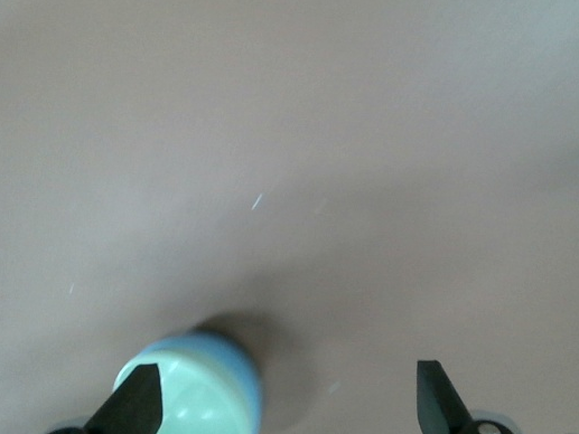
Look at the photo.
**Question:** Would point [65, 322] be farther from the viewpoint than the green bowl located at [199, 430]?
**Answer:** Yep

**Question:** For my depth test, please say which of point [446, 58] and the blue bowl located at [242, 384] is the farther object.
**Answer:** The blue bowl located at [242, 384]

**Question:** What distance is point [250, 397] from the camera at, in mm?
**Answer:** 386 mm

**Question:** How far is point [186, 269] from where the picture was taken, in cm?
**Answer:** 43.6 cm

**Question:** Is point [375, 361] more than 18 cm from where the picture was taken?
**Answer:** Yep

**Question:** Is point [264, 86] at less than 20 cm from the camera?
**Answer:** Nope

